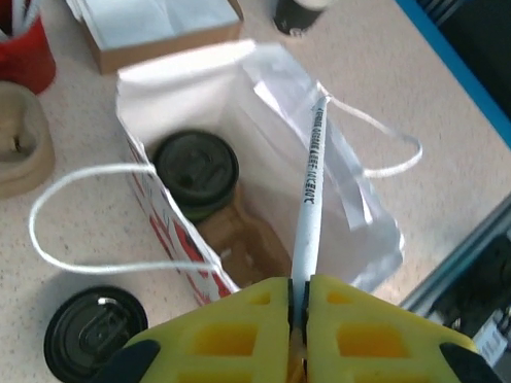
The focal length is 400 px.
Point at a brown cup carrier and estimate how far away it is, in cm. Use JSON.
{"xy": [7, 141], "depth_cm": 42.0}
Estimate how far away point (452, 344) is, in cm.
6.1
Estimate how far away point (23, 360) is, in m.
0.396
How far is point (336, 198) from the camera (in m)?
0.354
